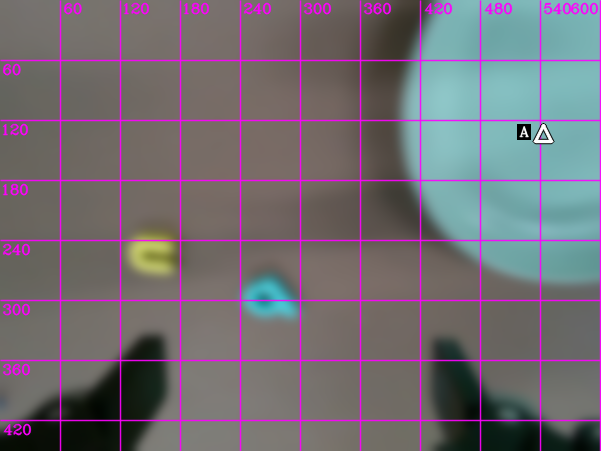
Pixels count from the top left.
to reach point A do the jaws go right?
yes
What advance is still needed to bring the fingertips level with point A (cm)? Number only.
7.7
